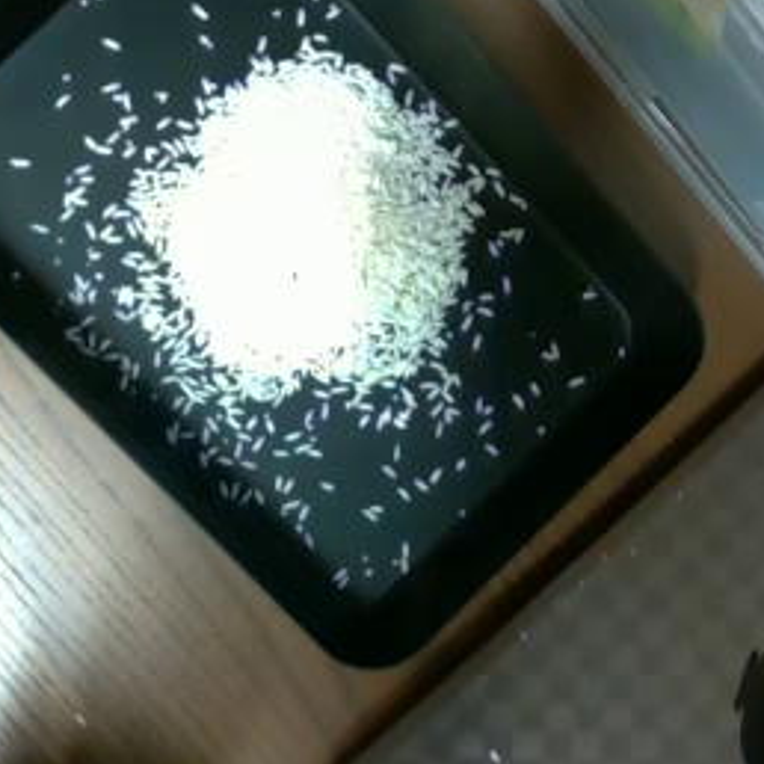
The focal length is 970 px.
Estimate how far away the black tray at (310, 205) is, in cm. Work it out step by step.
Real size ≈ 20.4 cm
Edge pixels: (98, 415), (476, 44)
Apparent size = sqrt((476 - 98)^2 + (415 - 44)^2) = 530 px
Distance = focal length * real size / apparent size = 970 * 20.4 / 530 = 37.3 cm
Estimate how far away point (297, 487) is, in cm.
37.7
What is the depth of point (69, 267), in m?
0.364
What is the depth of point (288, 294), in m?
0.373
